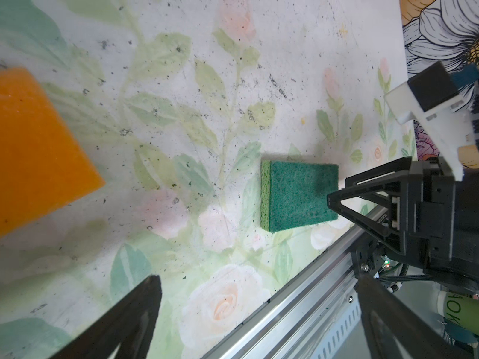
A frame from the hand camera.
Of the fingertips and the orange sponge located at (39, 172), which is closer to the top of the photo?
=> the orange sponge located at (39, 172)
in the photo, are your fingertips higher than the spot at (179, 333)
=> yes
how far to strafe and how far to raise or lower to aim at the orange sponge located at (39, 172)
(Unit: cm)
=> 11.9 left, 3.8 up
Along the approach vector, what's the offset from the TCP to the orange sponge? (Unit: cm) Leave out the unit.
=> 3.8
